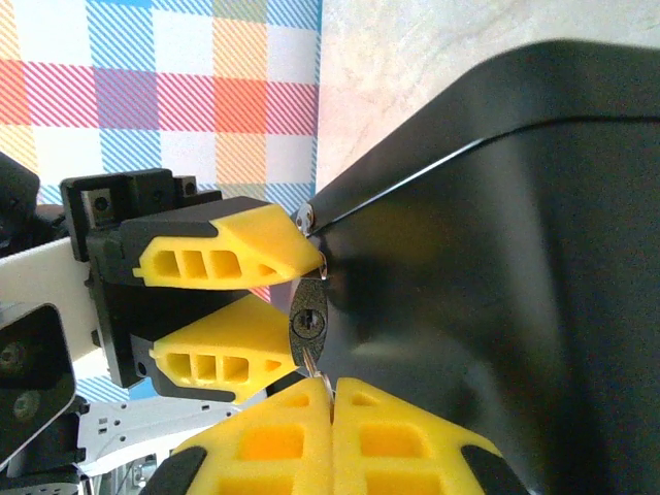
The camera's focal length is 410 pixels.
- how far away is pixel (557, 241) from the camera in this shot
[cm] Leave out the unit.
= 7.1
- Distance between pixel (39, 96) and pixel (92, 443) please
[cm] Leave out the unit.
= 48.8
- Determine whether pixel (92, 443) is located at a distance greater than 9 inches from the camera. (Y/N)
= Y
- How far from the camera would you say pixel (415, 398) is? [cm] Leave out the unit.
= 11.3
